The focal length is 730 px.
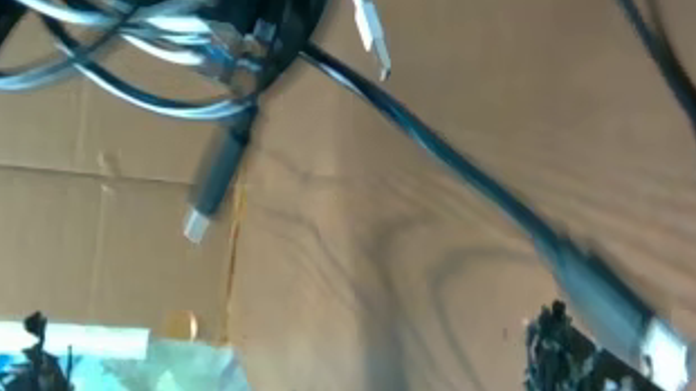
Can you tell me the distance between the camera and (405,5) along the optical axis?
1.583 feet

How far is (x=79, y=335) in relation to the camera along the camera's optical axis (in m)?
0.939

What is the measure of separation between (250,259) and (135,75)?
0.905 feet

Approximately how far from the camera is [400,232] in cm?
46.1

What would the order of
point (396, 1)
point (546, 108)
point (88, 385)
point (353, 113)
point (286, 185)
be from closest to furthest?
point (546, 108), point (396, 1), point (353, 113), point (286, 185), point (88, 385)

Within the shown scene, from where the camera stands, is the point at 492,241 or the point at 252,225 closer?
the point at 492,241

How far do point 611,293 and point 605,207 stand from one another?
31 millimetres

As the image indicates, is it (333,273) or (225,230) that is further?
(225,230)

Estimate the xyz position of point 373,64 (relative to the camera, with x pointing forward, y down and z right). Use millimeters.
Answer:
(525, -95, 18)

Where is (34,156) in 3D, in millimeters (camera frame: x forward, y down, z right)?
(879, -49, -394)

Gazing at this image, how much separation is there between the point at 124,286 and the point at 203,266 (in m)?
0.106

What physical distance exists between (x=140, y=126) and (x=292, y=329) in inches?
15.24

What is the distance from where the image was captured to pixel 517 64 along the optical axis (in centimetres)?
34.6

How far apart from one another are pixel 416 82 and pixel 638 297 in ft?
0.748

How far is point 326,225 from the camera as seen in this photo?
0.603 metres

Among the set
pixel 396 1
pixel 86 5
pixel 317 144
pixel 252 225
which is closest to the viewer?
pixel 86 5

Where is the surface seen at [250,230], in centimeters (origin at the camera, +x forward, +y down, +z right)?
(88.8, 4.2, -12.1)

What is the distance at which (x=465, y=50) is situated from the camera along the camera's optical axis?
39.6cm

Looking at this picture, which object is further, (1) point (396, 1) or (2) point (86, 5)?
(1) point (396, 1)

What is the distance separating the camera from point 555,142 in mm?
313

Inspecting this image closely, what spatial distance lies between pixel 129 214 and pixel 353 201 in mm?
480

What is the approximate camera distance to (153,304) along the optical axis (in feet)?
3.161

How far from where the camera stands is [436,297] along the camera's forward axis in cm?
40.6
